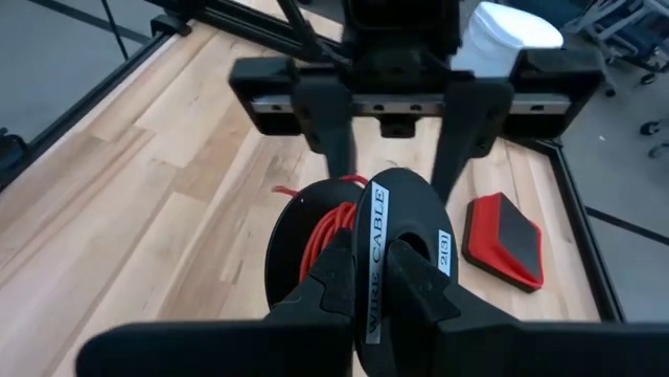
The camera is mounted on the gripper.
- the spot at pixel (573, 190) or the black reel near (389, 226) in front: the black reel near (389, 226)
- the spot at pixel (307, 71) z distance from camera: 18.0 centimeters
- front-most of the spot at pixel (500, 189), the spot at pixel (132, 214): the spot at pixel (132, 214)
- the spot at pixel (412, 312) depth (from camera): 6.8 centimeters
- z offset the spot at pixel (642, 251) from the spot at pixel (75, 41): 30.2 centimeters
